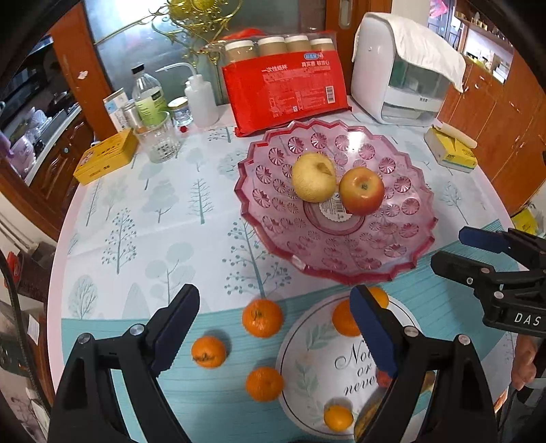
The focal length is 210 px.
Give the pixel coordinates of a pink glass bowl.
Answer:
(341, 252)

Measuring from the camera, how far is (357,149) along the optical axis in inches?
12.68

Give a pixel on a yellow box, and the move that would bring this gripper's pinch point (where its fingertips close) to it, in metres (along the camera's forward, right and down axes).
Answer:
(106,157), offset (0.229, -0.393, -0.210)

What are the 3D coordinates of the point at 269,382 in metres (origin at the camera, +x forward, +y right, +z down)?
(0.174, -0.002, 0.155)

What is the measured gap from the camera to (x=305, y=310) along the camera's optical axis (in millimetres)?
241

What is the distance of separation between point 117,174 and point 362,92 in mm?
636

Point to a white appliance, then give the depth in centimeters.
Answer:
(403, 78), 30.5 centimeters

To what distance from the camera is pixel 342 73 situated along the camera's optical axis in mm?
372

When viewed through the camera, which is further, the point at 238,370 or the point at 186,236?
the point at 186,236

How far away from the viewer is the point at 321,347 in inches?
8.58

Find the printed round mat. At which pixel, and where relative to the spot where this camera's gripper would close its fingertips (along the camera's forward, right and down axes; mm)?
(328, 361), offset (78, 67, 121)

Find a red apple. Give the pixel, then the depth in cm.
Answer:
(362, 195), 26.4 cm

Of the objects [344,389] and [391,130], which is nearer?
[344,389]

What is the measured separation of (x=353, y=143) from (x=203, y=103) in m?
0.330

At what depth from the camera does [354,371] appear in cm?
19.8

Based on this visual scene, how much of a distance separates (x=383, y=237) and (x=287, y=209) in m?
0.140

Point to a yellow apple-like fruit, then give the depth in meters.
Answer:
[313, 177], 0.268 meters

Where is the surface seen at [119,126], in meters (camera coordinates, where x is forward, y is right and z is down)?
(0.417, -0.424, -0.292)

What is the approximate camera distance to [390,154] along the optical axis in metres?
0.294

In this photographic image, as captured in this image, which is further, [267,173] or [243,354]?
[267,173]

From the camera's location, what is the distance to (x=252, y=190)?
10.40 inches

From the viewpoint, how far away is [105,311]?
0.236 m

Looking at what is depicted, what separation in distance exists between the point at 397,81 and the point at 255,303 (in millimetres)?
512
